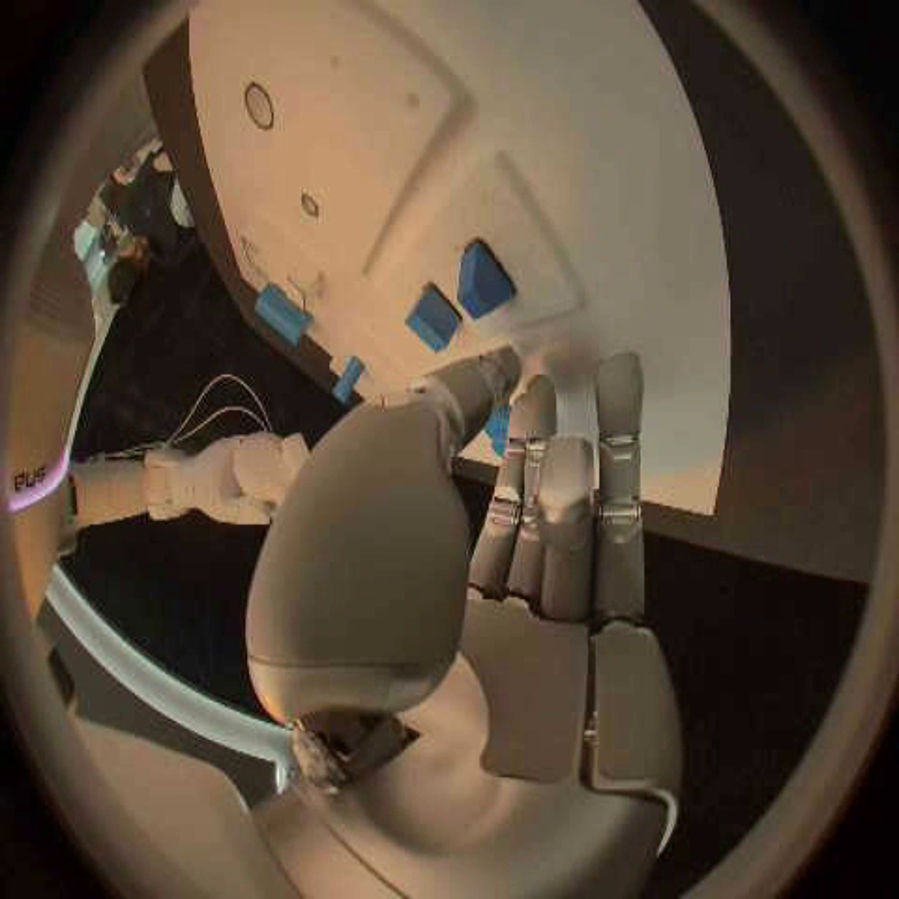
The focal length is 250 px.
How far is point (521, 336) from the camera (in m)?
0.113
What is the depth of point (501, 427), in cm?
17.9
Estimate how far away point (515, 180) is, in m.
0.061
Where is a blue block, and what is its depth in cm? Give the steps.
Position in the image: (486, 285)
Opposite edges: (462, 258), (496, 307)
Size in the image = √((496 - 462)² + (307 - 258)²) = 60 px
Actual size ≈ 2.0 cm
Distance from the camera = focal length × actual size / size in the image = 250 × 2.0 / 60 = 8.3 cm
